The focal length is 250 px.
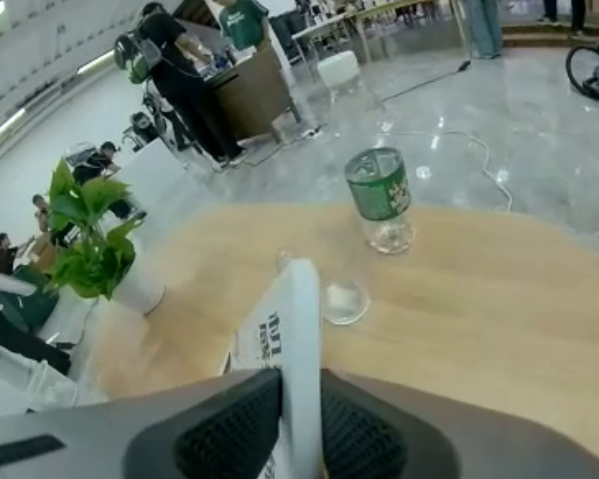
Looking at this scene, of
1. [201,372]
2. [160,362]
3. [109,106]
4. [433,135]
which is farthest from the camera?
[109,106]

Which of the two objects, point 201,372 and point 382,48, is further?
point 382,48

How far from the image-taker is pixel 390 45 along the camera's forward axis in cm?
300.5

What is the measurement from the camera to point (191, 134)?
2172 millimetres

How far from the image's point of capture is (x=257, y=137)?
2300 millimetres

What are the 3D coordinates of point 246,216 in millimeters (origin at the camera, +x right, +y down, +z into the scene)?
(-112, -49, 515)

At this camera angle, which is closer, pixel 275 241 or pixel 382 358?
pixel 382 358

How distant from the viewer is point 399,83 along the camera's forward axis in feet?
6.743

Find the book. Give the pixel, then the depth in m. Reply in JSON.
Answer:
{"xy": [295, 374], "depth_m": 0.090}

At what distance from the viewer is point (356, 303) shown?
0.883 feet

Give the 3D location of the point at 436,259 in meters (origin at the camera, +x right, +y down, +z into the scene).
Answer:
(0.157, 0.022, 0.264)

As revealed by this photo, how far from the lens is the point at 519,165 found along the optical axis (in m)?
0.854

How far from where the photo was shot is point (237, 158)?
2382 millimetres

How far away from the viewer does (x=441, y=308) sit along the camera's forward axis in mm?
225

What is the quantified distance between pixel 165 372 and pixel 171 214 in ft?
7.208

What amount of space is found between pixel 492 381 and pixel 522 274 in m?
0.115

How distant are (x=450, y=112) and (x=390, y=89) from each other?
0.868 meters

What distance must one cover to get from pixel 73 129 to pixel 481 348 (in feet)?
19.120
